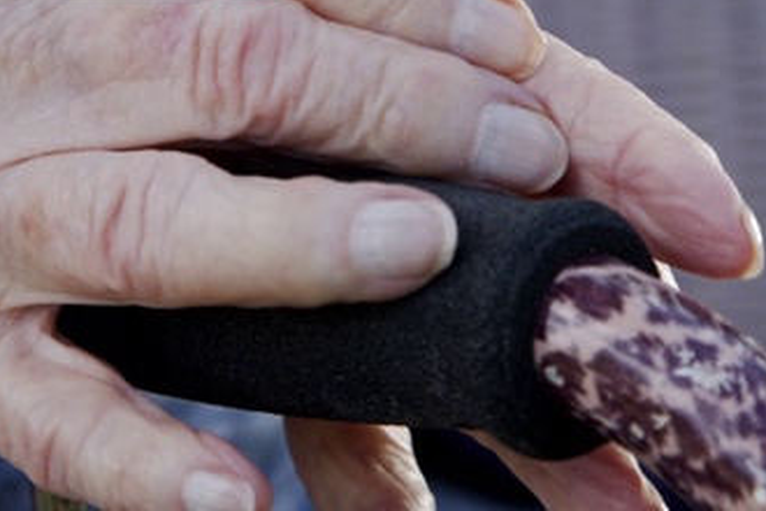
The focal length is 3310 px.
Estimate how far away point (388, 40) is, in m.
0.503
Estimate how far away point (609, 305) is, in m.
0.445
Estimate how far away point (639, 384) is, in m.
0.438
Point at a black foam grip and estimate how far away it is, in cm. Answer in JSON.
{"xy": [388, 342], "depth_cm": 47.0}
